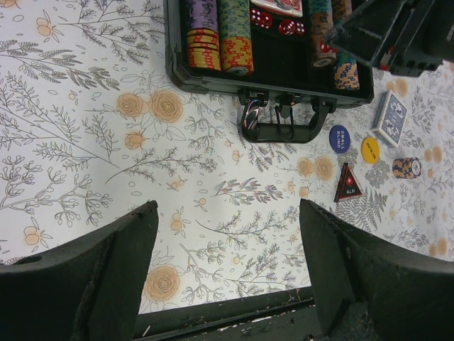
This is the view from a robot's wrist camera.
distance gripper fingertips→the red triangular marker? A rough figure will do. Roughly 37 centimetres.
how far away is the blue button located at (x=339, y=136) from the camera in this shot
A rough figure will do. Roughly 46 centimetres.
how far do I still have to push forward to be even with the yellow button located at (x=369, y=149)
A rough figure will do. Roughly 27 centimetres.
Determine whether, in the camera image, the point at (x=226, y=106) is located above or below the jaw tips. Above.
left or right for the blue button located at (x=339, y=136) Right.
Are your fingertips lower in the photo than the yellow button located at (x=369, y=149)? Yes.
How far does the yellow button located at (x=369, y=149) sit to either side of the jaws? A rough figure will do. 25 centimetres to the right.
